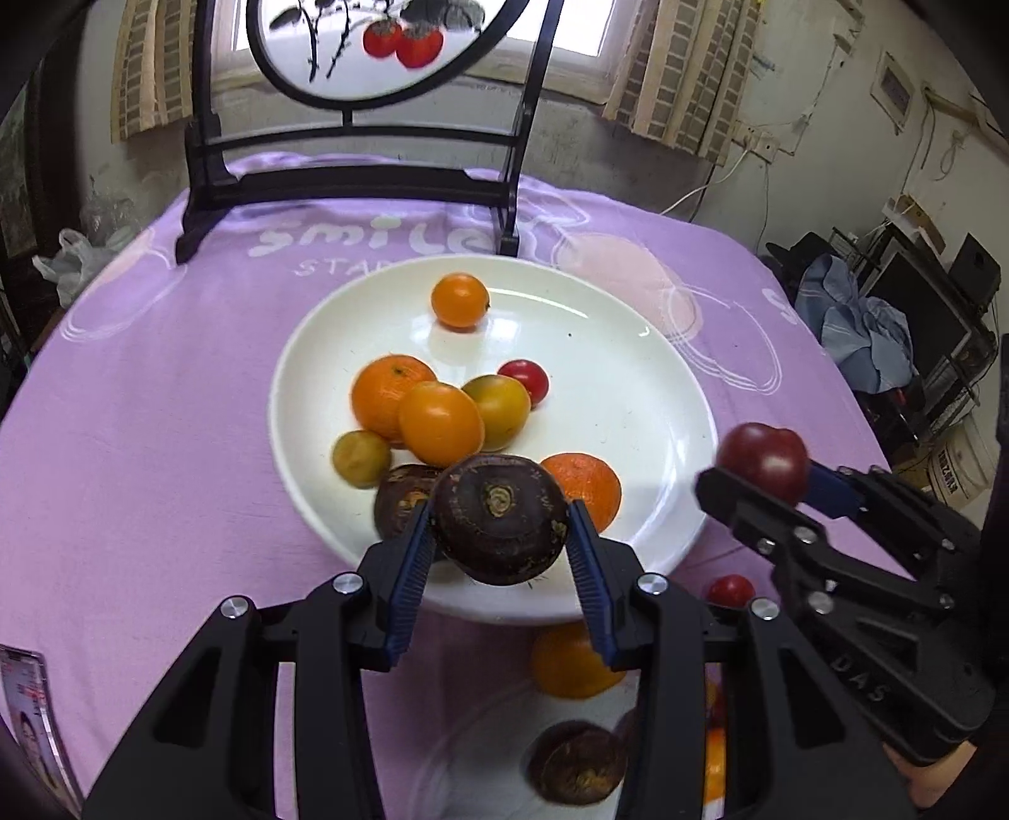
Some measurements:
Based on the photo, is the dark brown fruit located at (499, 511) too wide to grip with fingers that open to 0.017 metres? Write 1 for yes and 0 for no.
1
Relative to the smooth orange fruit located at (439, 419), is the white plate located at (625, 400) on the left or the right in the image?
Right.
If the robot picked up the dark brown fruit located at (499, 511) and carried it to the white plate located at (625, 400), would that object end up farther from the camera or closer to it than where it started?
Farther.
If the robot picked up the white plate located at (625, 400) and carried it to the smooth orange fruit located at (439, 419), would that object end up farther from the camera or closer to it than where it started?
Closer.
